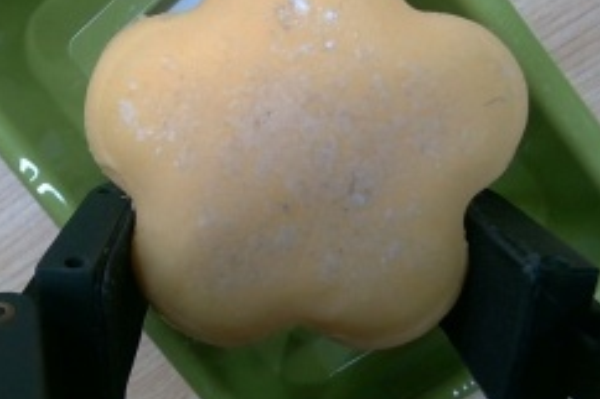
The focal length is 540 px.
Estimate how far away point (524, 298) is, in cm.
7.3
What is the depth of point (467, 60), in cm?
7.6
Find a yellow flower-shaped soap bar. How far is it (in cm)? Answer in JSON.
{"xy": [308, 110], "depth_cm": 7.5}
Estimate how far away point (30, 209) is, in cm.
14.9
